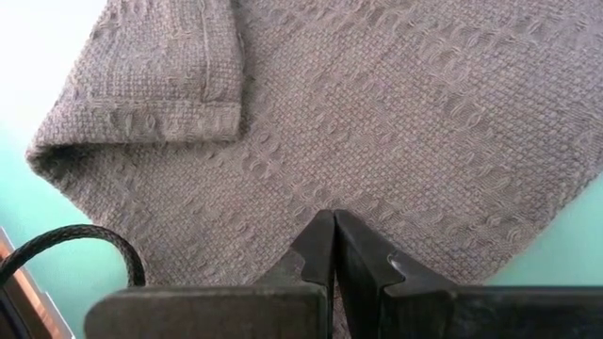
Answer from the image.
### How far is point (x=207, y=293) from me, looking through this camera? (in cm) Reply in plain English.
The distance from the camera to point (x=207, y=293) is 3.5 centimeters.

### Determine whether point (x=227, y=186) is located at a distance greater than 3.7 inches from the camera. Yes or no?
Yes

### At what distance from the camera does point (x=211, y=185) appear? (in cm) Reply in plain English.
Point (x=211, y=185) sits 13.0 centimeters from the camera.

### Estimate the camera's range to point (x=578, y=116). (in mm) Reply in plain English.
In camera coordinates, point (x=578, y=116) has a depth of 97 millimeters.

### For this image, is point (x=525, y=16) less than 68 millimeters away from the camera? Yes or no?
No

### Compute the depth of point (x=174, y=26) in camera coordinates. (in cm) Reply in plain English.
From where the picture was taken, point (x=174, y=26) is about 13.4 centimeters away.

